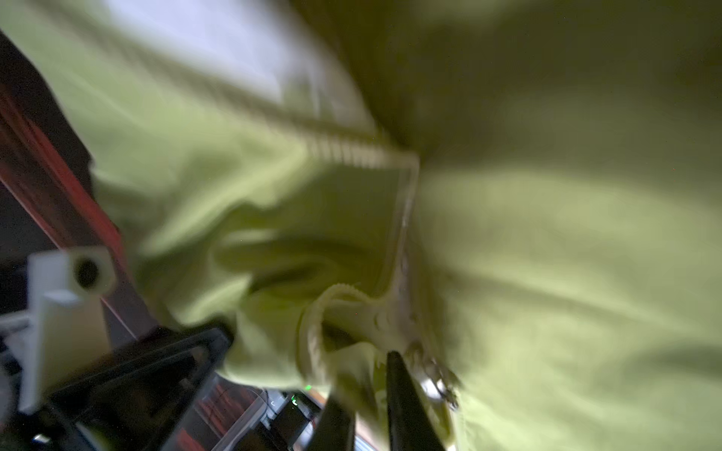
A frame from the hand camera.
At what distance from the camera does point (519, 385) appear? About 142 millimeters.
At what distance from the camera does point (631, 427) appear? About 111 millimeters.
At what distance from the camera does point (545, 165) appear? About 87 millimeters.
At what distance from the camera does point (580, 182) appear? About 83 millimeters.
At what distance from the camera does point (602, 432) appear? About 121 millimeters.
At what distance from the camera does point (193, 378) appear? About 165 millimeters.
